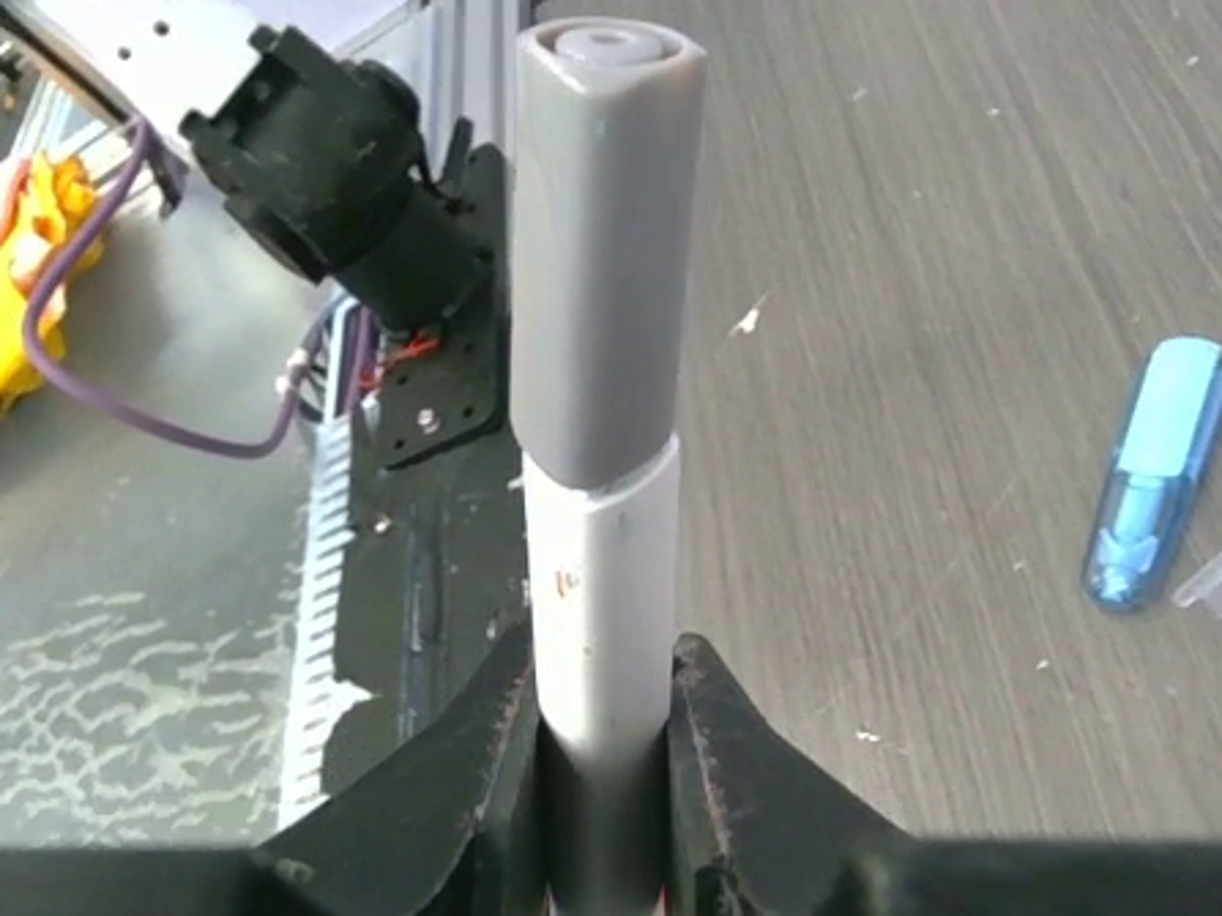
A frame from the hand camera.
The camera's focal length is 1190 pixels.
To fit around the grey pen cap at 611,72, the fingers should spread 0.5 in.
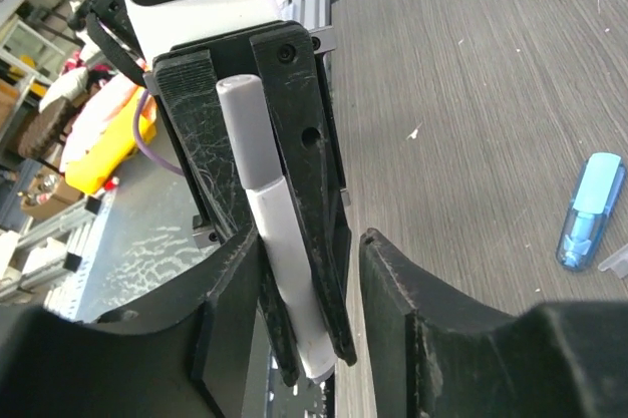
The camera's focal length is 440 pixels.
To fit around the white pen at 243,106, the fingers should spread 0.5 in.
